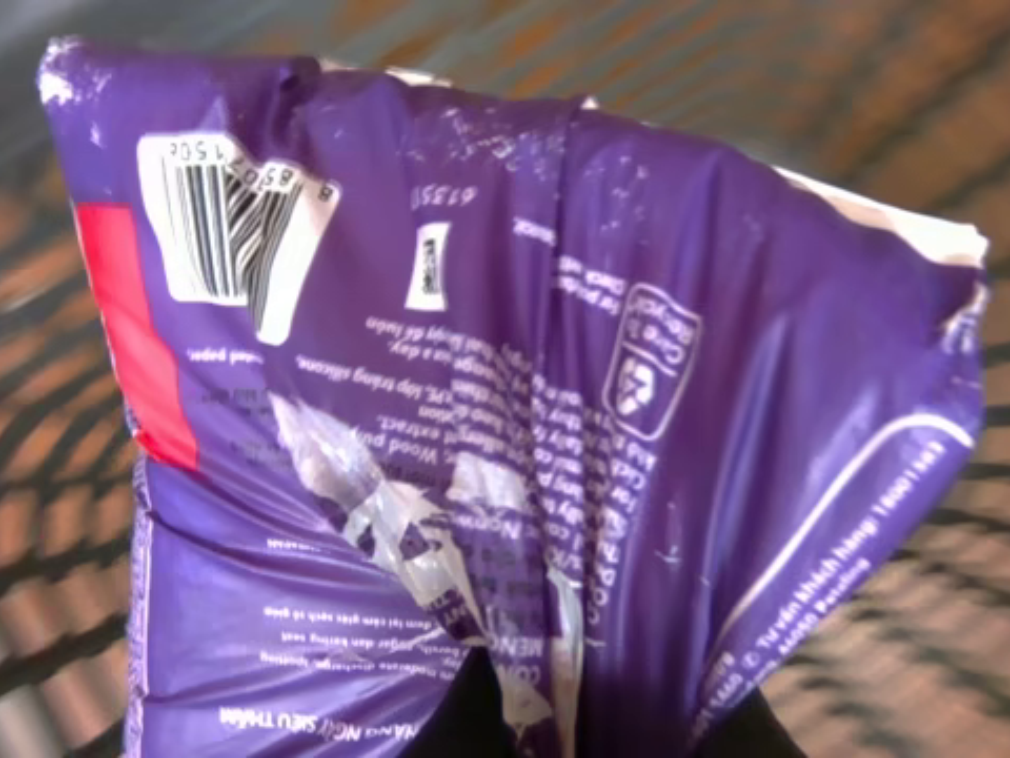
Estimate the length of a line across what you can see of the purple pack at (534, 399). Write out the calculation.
Real size ~ 11.3 cm
Endpoints: (127, 398), (982, 402)
Size in pixels = sqrt((982 - 127)**2 + (402 - 398)**2) = 855 px
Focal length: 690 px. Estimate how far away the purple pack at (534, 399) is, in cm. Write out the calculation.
Distance from the camera = focal length * real size / size in pixels = 690 * 11.3 / 855 = 9.1 cm
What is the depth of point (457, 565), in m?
0.085
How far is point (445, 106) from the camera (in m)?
0.093
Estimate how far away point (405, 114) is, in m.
0.092
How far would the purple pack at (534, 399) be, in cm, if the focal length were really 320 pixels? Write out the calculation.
Distance from the camera = focal length * real size / size in pixels = 320 * 11.3 / 855 = 4.2 cm
